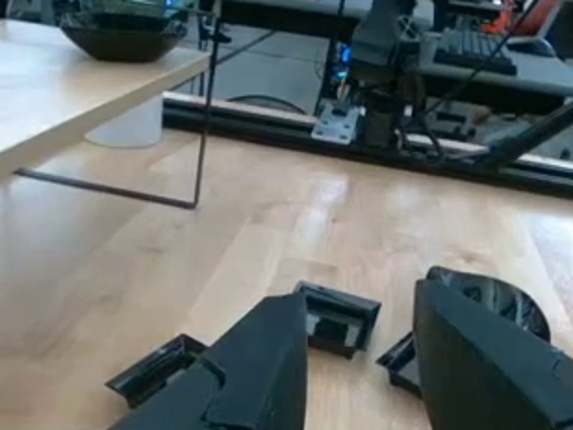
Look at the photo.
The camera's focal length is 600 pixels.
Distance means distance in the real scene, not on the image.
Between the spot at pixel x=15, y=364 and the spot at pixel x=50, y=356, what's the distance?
Approximately 2.0 cm.

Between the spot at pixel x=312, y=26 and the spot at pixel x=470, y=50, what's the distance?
Approximately 31.4 cm.

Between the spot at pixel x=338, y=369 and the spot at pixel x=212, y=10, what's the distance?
Approximately 89.0 cm.

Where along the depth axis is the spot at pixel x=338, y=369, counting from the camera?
Approximately 38.4 cm.

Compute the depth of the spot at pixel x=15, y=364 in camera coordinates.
Approximately 35.7 cm.

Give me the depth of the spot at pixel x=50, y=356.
Approximately 36.5 cm.

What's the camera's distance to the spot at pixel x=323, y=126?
Approximately 79.5 cm.

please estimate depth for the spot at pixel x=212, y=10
Approximately 111.3 cm.

